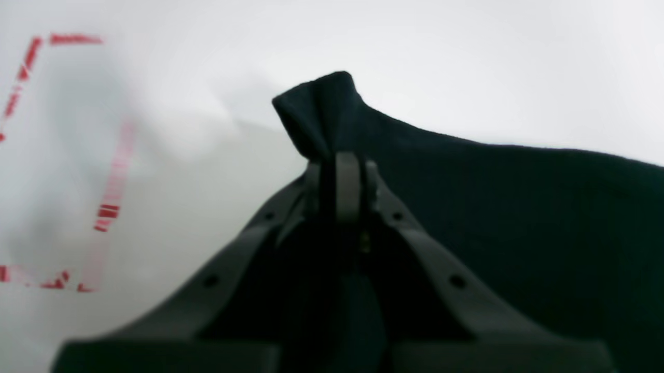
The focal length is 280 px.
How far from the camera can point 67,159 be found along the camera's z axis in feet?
0.516

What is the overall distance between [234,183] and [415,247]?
11.7 cm

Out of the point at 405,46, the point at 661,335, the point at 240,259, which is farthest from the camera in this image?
the point at 405,46

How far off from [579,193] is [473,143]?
6.6 cm

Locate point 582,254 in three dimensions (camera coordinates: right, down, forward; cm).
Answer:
(13.3, 3.5, 15.1)

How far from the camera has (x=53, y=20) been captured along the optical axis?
0.192 meters

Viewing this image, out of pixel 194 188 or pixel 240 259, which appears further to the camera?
pixel 194 188

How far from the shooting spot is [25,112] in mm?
166

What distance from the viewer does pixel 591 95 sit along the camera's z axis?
199 mm

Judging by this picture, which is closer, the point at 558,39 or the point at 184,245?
the point at 184,245

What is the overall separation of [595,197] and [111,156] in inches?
10.92

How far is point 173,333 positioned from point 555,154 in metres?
0.199

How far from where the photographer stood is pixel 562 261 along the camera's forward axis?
0.149 metres

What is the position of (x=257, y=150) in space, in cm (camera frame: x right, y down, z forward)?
(-4.7, -2.3, 16.7)

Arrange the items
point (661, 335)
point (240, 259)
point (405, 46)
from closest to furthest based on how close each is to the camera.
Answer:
1. point (240, 259)
2. point (661, 335)
3. point (405, 46)

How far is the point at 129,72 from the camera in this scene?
0.180m

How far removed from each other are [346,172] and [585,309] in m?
0.148

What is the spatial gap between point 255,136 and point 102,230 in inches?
3.68

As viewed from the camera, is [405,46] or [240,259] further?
[405,46]

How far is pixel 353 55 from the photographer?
197 millimetres

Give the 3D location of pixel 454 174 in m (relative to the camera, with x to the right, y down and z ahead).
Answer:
(0.065, -0.008, 0.158)

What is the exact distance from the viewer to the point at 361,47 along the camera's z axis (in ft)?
0.655

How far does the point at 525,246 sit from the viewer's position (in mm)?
150
